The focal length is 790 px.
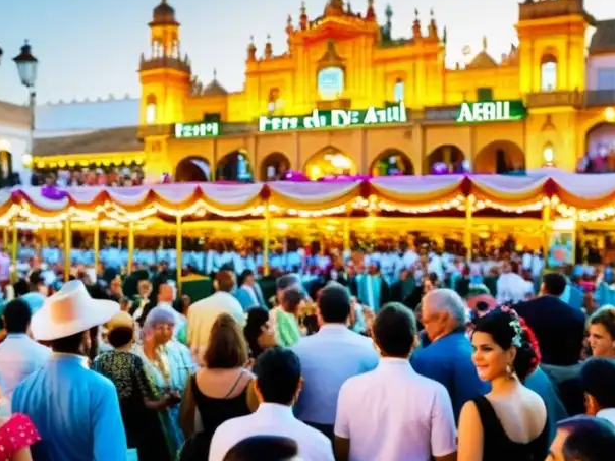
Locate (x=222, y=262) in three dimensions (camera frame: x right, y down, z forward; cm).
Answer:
(-233, 87, 2167)

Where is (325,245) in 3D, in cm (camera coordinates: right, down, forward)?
(58, 50, 2560)

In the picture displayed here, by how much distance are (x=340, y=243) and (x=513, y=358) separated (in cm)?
2290

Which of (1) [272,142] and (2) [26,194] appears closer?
(2) [26,194]

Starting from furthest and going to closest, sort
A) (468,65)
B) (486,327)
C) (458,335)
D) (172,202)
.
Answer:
(468,65) → (172,202) → (458,335) → (486,327)

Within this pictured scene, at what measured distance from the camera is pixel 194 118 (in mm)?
37799

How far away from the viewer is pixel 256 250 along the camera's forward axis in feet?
85.3

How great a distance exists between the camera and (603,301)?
9.33 m

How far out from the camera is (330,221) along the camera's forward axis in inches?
911

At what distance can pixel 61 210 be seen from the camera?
13766mm

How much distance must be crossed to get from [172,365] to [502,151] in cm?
2765

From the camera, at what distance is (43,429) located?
3302mm

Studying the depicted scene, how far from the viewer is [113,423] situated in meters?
3.22

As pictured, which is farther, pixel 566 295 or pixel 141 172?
pixel 141 172

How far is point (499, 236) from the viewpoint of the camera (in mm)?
25212

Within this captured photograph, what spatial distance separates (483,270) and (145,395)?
14.4 metres

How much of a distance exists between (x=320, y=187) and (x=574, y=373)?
26.3 feet

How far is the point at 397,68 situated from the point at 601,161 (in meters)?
9.62

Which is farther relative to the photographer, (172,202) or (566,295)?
(172,202)

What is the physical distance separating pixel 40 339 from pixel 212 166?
32.2 m

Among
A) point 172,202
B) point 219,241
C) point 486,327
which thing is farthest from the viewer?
point 219,241

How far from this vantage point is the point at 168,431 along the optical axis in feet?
17.1

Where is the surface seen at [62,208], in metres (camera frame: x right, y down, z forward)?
(-4.24, -0.38, 13.72)
